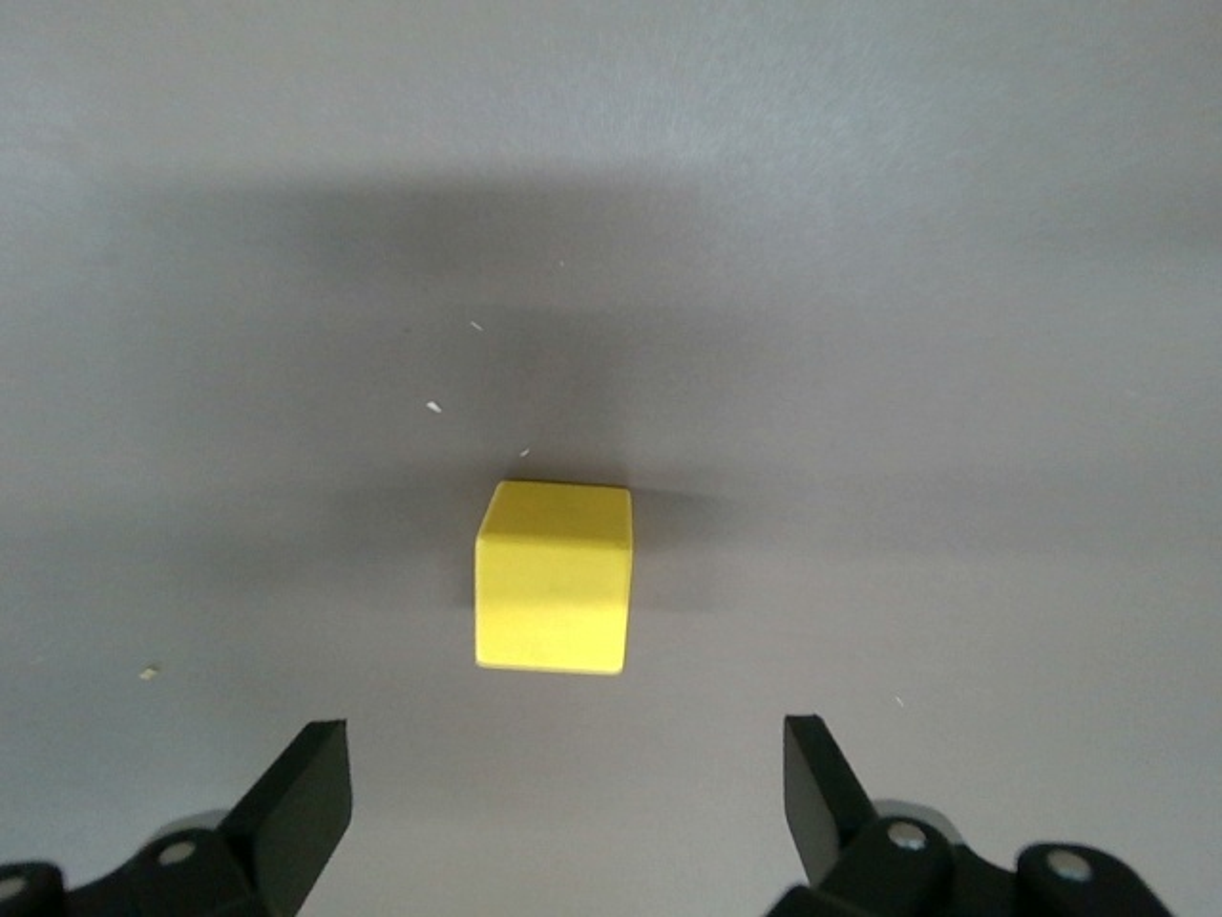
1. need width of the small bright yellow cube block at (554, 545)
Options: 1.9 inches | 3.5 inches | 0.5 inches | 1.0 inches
1.9 inches
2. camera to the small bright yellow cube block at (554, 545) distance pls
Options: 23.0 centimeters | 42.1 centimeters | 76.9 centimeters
23.0 centimeters
